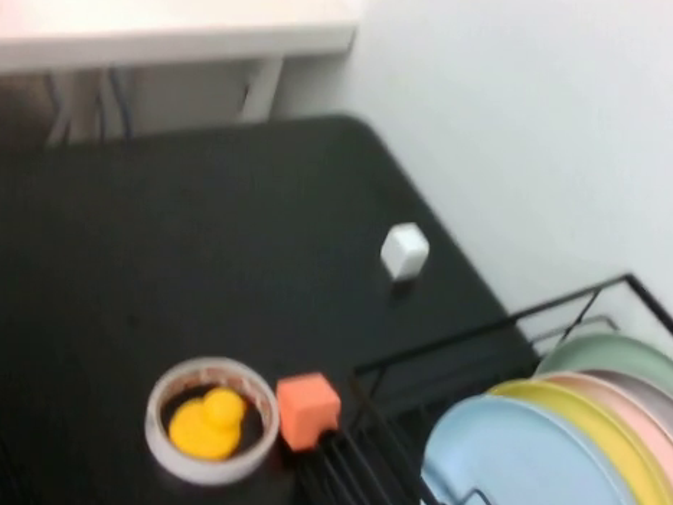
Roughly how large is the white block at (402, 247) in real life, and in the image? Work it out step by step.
Physical span ≈ 4.9 cm
Edge pixels: (393, 228), (416, 274)
Apparent span = √((416 − 393)² + (274 − 228)²) = 51 px
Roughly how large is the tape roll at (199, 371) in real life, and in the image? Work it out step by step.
Physical span ≈ 9.3 cm
Edge pixels: (146, 420), (278, 420)
Apparent span = 278 − 146 = 132 px
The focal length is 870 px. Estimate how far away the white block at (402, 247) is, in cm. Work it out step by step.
Depth = focal length × physical span ÷ apparent span = 870 × 4.9 ÷ 51 = 83.6 cm
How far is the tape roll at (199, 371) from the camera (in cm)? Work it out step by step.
Depth = focal length × physical span ÷ apparent span = 870 × 9.3 ÷ 132 = 61.3 cm
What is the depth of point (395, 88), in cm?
95.4
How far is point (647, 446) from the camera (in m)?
0.534
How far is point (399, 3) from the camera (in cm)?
91.7
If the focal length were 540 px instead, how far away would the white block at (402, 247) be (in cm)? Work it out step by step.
Depth = focal length × physical span ÷ apparent span = 540 × 4.9 ÷ 51 = 51.9 cm
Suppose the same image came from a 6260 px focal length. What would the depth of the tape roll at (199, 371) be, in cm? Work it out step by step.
Depth = focal length × physical span ÷ apparent span = 6260 × 9.3 ÷ 132 = 441.0 cm
